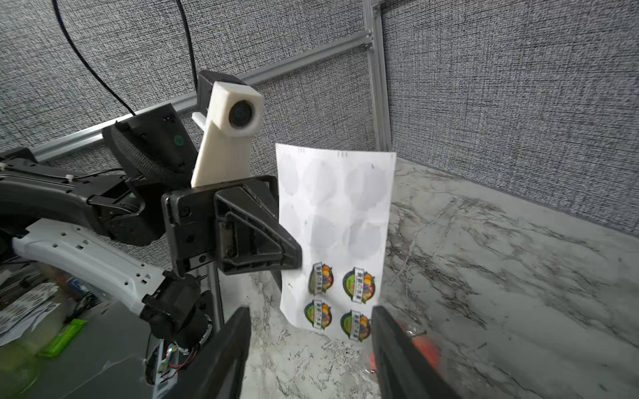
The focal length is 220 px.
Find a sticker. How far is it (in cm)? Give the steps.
Pixel: (358, 280)
Opposite edges: (348, 272), (370, 297)
Span in the image = √((370 - 348)² + (297 - 272)²) = 33 px
True span ≈ 1.8 cm
Depth = focal length × true span / span in the image = 220 × 1.8 / 33 = 12.0 cm
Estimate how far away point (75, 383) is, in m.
0.473
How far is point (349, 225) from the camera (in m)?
0.125
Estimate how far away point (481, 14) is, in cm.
49.3
